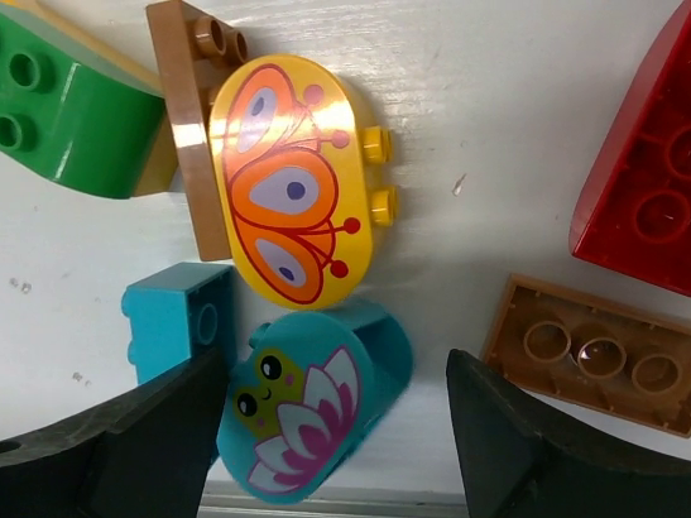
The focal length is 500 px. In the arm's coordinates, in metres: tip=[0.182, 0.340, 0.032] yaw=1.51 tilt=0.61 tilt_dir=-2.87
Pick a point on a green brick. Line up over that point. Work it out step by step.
Green brick: pixel (24, 87)
Spot straight below the gripper: (335, 363)
Error right in the picture ≈ -0.070 m
Error up in the picture ≈ 0.077 m
Picture right, in the arm's axes = (cos(yaw), sin(yaw)) = (cos(1.51), sin(1.51)) = (0.061, 0.998)
Picture up, in the arm's axes = (-sin(yaw), cos(yaw)) = (-0.998, 0.061)
Move = error right · picture right + error up · picture up = -0.070 · (0.061, 0.998) + 0.077 · (-0.998, 0.061) = (-0.081, -0.065) m
New position = tip + move = (0.182, 0.340) + (-0.081, -0.065) = (0.101, 0.275) m
Length of the move = √((-0.081)² + (-0.065)²) = 0.104 m
Already lined up (within 0.02 m)? 0.104 ≥ 0.02, so no
